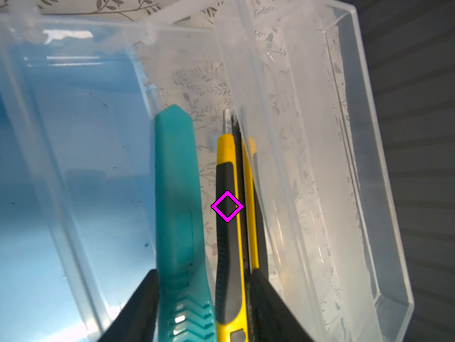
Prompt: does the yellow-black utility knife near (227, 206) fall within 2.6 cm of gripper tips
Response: Nope.

